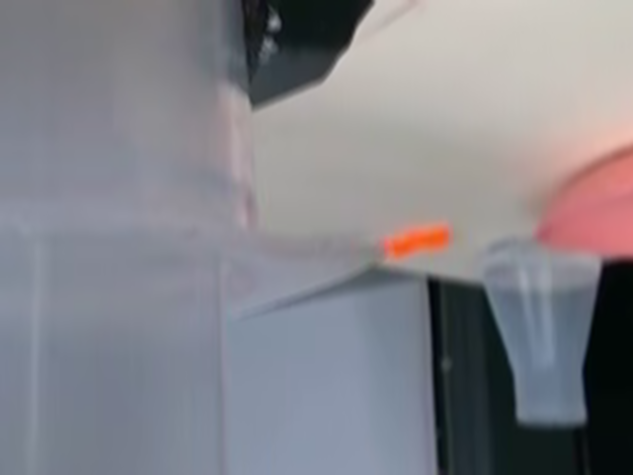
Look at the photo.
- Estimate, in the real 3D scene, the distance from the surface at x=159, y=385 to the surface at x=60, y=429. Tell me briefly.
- Close to 0.8 cm.
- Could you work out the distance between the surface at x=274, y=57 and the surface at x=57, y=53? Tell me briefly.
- 2.1 cm or so.
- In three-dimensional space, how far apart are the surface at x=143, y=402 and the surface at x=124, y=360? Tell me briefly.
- Roughly 0.3 cm.
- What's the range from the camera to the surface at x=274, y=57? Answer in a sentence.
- It's roughly 8.4 cm from the lens.
